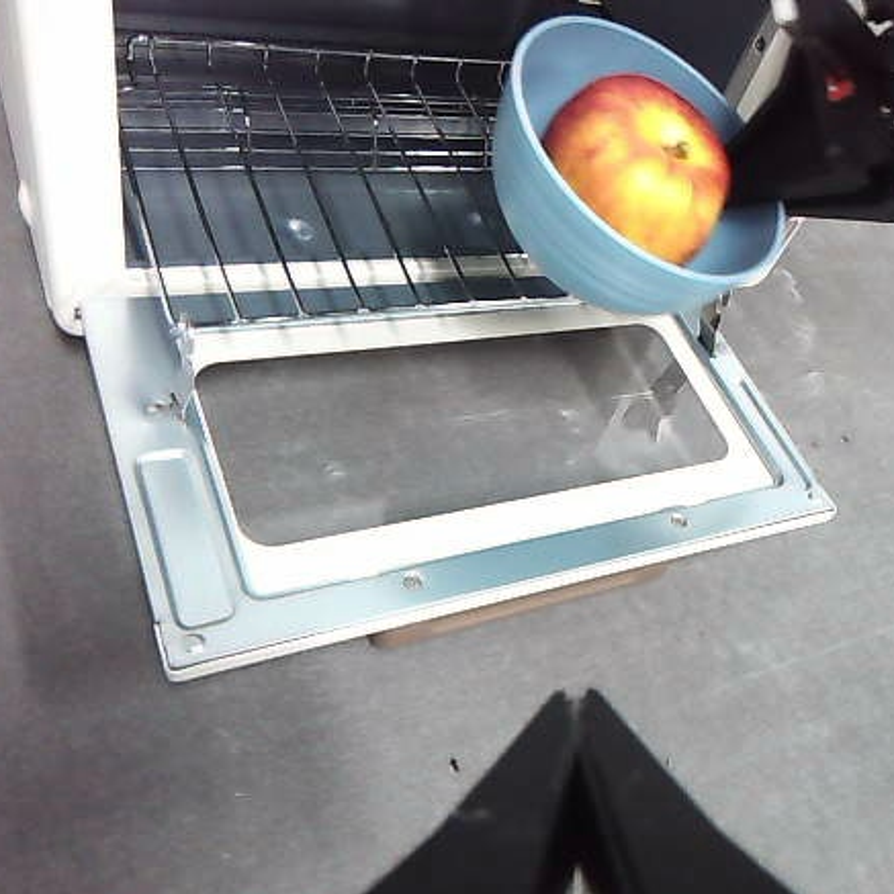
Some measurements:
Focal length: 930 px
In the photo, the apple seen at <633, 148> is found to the right of the gripper.
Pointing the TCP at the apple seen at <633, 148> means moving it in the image up.
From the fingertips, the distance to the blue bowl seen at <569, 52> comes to 13 inches.
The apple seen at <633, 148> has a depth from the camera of 14 inches.
